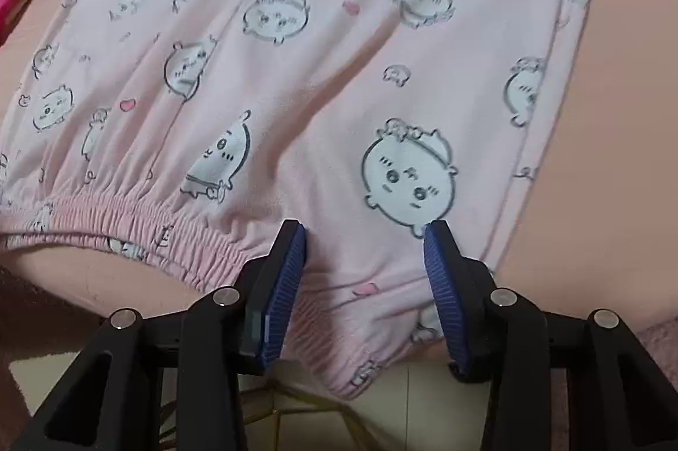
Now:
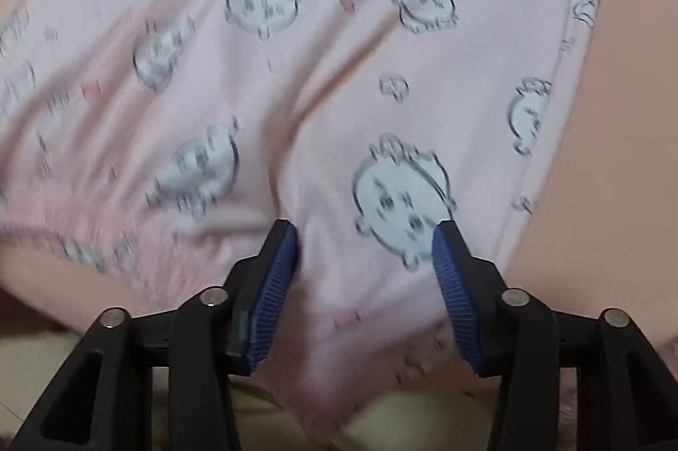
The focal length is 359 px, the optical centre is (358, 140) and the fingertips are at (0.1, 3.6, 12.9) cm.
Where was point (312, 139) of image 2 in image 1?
[324, 127]
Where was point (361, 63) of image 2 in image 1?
[366, 59]
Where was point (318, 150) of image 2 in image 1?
[329, 137]
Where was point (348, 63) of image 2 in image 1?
[354, 61]
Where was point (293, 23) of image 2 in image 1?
[304, 30]
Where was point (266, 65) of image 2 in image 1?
[281, 68]
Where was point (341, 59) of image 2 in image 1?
[347, 57]
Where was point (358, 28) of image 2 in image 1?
[362, 28]
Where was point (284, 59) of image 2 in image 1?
[296, 61]
